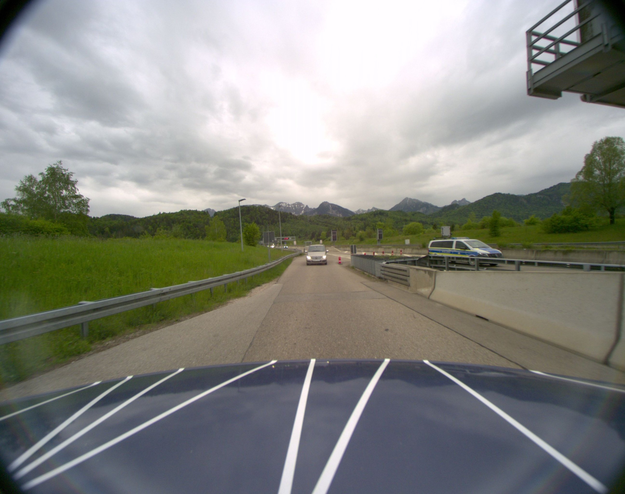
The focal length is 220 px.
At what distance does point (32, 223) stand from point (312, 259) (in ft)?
63.6

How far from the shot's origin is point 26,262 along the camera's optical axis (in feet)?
22.1

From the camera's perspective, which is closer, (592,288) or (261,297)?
(592,288)

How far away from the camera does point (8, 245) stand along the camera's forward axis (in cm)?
885

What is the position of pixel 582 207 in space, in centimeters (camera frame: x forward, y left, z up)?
(3470, -4245, 659)

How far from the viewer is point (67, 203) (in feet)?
90.4

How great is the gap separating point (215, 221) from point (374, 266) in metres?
54.8

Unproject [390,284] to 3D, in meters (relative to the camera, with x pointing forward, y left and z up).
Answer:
(9.13, -3.22, -1.47)

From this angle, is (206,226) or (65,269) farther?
(206,226)

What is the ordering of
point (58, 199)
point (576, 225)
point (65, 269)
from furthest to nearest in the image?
point (576, 225) > point (58, 199) > point (65, 269)

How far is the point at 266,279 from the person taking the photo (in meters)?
12.3

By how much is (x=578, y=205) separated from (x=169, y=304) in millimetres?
57100

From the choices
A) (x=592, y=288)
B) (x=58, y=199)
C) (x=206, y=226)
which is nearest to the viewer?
(x=592, y=288)

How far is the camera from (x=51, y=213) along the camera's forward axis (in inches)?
1058

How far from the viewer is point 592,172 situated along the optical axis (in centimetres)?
3359

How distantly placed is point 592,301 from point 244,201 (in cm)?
2466

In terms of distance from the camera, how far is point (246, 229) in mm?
51156

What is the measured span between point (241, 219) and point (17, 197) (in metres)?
27.6

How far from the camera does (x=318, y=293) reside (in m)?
8.09

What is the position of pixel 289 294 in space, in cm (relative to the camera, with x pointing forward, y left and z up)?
(825, 92, -169)

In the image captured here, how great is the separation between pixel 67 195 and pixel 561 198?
7383 centimetres

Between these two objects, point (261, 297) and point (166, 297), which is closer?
point (166, 297)

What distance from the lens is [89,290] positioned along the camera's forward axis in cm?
603
